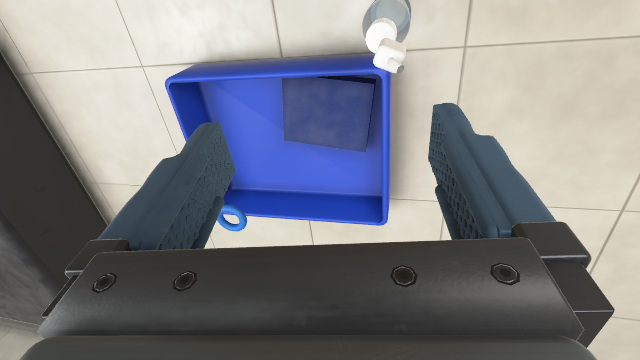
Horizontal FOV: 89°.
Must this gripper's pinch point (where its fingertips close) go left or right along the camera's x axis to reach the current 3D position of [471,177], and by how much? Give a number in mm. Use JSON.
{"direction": "right", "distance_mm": 43}

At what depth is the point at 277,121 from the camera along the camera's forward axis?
2.106ft

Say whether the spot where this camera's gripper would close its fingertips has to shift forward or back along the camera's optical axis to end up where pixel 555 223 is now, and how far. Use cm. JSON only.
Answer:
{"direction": "back", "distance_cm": 7.6}

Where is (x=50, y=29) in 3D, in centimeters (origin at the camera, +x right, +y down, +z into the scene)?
(-54.2, -30.3, 65.2)

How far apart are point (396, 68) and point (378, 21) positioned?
3.94 inches

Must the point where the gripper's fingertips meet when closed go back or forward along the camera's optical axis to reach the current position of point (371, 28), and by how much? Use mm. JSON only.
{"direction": "forward", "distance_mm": 189}

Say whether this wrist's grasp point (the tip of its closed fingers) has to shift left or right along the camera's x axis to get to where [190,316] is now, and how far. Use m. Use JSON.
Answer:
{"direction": "left", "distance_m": 0.026}

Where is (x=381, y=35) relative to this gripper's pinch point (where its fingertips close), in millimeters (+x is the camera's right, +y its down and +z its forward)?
(62, -134, 190)

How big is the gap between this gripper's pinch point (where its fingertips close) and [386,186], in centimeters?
43.2

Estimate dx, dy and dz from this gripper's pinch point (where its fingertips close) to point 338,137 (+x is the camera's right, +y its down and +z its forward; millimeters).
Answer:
(32, -60, 446)

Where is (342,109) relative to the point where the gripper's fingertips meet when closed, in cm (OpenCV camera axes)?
(3.7, -10.4, 41.3)

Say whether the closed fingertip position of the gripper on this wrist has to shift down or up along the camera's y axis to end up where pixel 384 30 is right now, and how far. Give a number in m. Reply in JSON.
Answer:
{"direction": "up", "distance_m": 0.138}

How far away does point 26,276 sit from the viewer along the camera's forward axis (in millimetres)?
811

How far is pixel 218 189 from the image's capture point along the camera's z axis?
14.4 cm

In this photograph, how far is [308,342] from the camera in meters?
0.052

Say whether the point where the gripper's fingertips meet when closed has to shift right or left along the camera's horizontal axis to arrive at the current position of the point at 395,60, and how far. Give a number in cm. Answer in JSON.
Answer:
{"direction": "right", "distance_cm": 6.3}

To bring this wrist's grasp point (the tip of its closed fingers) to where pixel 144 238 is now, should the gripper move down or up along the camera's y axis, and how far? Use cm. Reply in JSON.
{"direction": "down", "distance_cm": 3.5}

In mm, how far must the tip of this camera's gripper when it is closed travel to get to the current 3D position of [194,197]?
64
